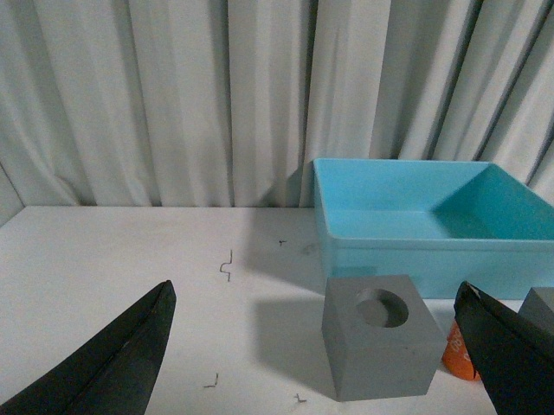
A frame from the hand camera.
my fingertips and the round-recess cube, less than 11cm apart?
nope
